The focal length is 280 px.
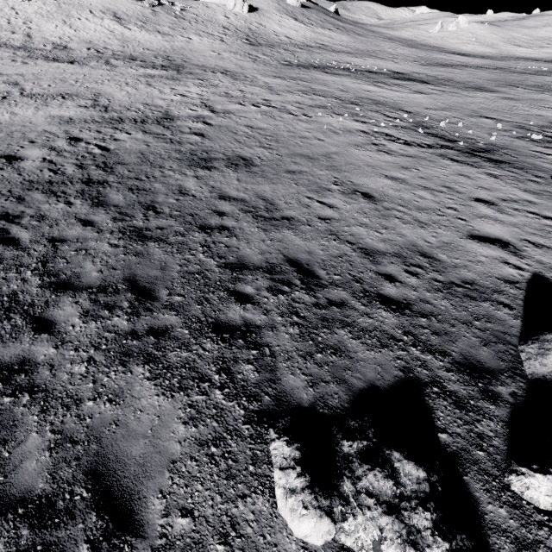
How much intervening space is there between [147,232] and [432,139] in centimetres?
1769

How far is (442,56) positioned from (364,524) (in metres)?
70.4

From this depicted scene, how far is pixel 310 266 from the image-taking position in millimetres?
7785

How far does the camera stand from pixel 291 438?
4.29 m

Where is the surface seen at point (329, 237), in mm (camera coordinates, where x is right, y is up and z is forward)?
(1758, 1252, 9000)

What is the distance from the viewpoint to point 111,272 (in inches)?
275

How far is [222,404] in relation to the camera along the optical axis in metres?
4.70

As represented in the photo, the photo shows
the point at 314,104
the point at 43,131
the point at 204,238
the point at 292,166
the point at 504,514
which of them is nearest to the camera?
the point at 504,514

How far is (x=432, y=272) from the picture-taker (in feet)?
26.3

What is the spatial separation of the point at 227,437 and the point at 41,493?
2.48 m

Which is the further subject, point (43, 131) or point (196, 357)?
point (43, 131)

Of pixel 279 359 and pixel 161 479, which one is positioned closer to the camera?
pixel 161 479

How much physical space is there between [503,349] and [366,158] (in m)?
11.3

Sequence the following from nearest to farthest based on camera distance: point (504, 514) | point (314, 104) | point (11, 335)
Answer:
point (504, 514), point (11, 335), point (314, 104)

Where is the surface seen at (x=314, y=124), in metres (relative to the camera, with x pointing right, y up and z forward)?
(2.50, 9.85, 17.95)

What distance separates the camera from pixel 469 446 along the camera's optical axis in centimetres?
448

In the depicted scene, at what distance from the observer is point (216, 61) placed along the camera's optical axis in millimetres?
31828

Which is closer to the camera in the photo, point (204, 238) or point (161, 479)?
point (161, 479)

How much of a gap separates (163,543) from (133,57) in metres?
40.3

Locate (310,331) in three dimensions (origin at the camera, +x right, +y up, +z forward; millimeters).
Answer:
(767, -1222, 6062)

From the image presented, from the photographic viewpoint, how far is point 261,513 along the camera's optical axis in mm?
3658

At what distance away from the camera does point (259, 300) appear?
666cm

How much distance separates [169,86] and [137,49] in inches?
662
